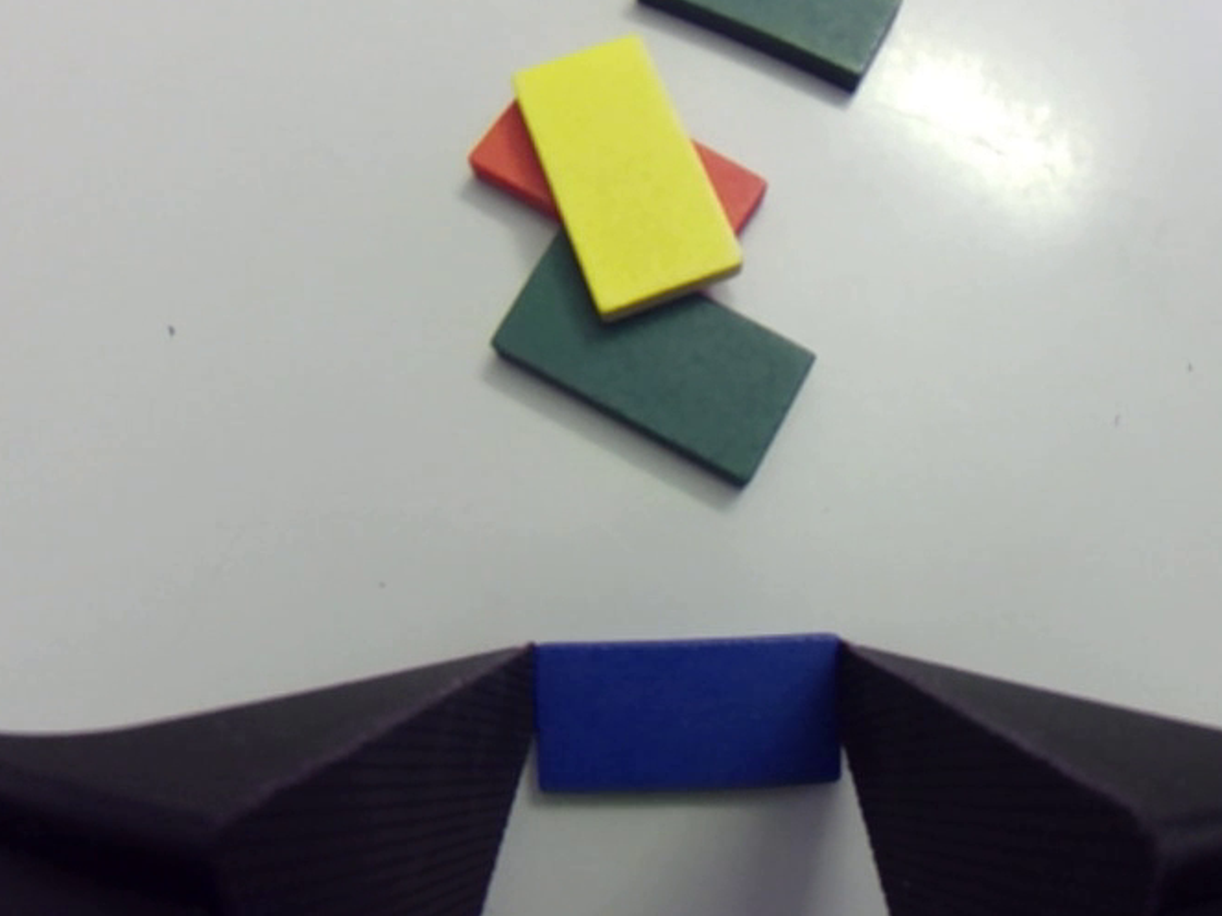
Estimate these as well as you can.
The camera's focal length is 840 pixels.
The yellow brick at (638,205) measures 0.021 m across.
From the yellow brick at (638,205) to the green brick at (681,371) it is 0.024 m.
